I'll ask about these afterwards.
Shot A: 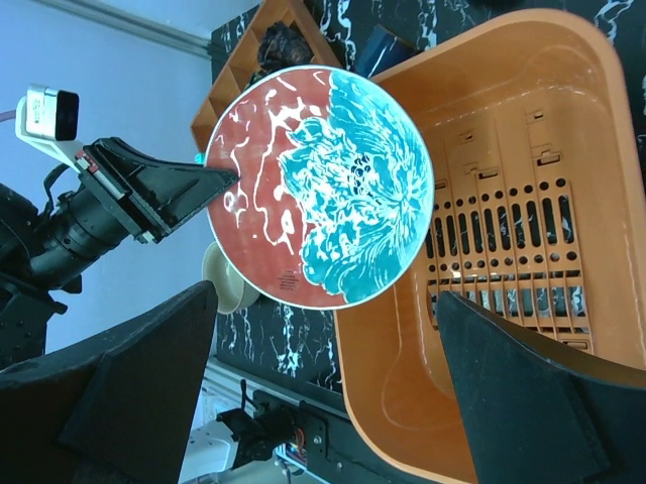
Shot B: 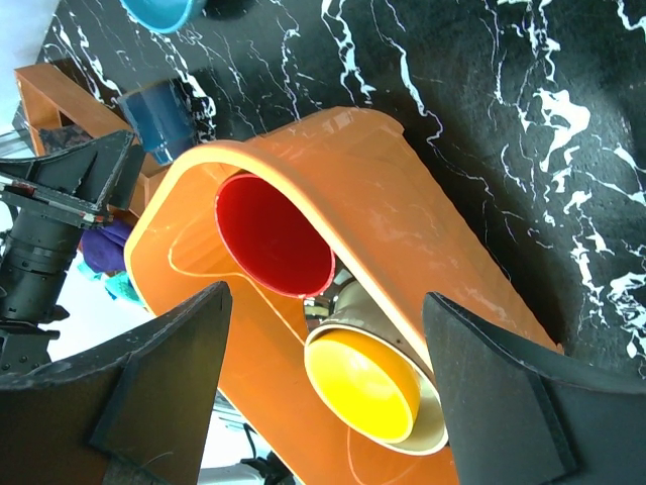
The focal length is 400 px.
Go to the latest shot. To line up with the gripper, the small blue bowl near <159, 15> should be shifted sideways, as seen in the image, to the right.
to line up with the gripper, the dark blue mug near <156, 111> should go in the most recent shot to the right.
